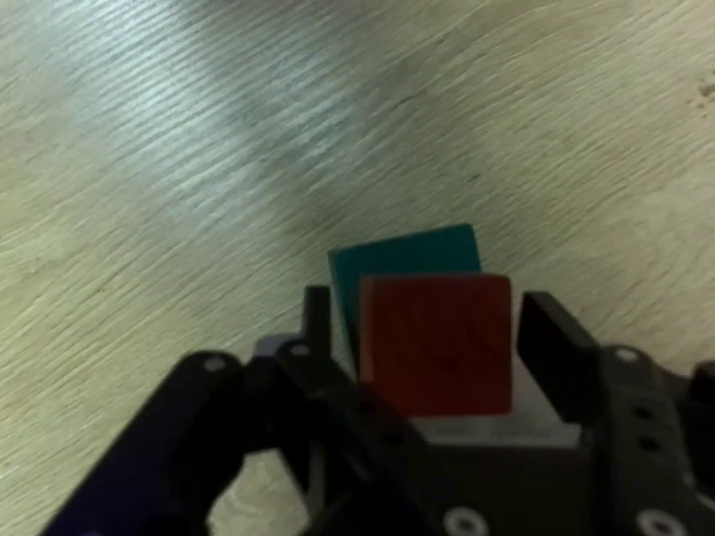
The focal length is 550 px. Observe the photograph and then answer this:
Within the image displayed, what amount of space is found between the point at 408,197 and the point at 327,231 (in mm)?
39

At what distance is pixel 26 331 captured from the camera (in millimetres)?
232

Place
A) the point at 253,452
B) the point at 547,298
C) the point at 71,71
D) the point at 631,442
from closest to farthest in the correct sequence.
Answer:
the point at 631,442
the point at 253,452
the point at 547,298
the point at 71,71

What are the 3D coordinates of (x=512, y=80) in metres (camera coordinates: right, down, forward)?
(0.068, -0.083, 0.249)

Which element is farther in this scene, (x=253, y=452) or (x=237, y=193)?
(x=237, y=193)

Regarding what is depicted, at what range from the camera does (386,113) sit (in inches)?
9.61

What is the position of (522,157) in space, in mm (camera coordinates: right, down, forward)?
(73, -49, 250)

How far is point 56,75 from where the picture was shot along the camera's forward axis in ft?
0.75

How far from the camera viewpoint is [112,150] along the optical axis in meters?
0.23

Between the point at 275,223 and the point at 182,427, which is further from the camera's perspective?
the point at 275,223

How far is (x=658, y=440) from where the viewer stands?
0.09 meters

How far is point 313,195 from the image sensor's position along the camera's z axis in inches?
9.54

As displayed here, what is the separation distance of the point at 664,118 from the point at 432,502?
24.3 centimetres

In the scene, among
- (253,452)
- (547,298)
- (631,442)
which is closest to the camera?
(631,442)

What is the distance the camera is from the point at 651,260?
257 millimetres

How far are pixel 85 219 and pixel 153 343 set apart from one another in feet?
0.20

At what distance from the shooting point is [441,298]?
16.3 cm

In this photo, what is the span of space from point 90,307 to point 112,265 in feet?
0.07

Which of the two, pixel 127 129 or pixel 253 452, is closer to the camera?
pixel 253 452

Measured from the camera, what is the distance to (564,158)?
0.25 m

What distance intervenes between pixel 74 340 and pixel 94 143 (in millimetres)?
88

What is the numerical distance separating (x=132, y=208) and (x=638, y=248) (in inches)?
8.92

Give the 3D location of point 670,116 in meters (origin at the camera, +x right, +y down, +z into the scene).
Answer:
(0.139, -0.068, 0.256)
